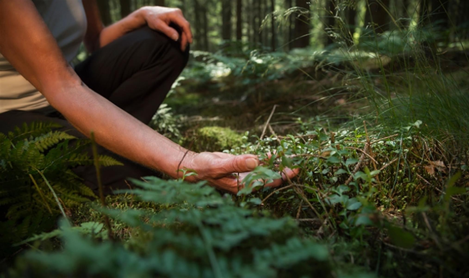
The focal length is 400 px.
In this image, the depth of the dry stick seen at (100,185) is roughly 57.9 cm.
